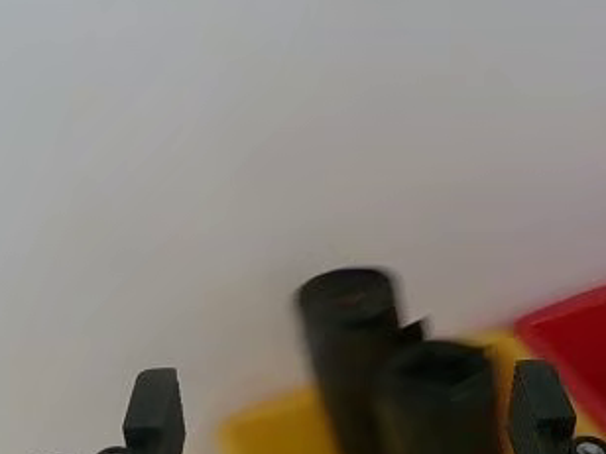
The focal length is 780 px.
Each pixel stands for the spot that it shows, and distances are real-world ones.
est. distance the spot at pixel x=406, y=160 to the spot at pixel x=286, y=407: 154 mm
spatial distance the spot at pixel x=126, y=305 to the spot at pixel x=266, y=225: 82 mm
the spot at pixel x=408, y=354 vs the spot at pixel x=406, y=160 closest: the spot at pixel x=408, y=354
nearest to cam (the spot at pixel x=542, y=421|the spot at pixel x=266, y=225): the spot at pixel x=542, y=421
